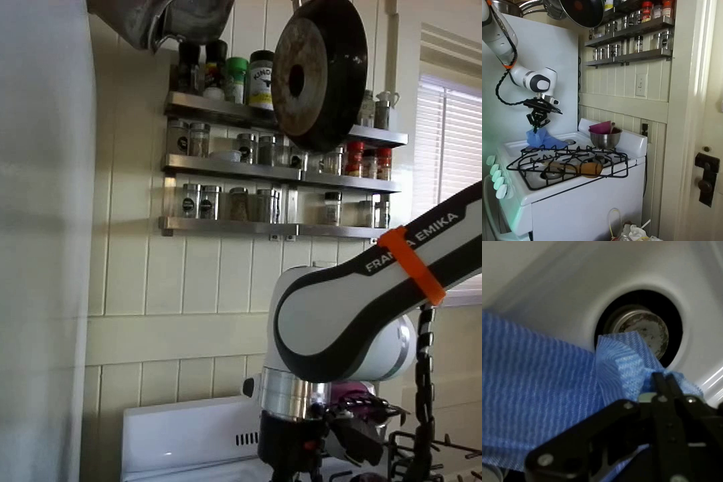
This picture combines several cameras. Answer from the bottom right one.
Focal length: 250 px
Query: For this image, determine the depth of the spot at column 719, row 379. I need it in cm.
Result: Approximately 29.1 cm.
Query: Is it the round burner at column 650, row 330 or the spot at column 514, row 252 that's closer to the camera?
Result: The spot at column 514, row 252.
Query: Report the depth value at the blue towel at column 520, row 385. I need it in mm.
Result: Approximately 238 mm.
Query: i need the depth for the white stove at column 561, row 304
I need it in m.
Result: Approximately 0.232 m.
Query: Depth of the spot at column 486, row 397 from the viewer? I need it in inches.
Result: Approximately 9.0 in.
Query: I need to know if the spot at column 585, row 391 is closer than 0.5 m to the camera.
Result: Yes.
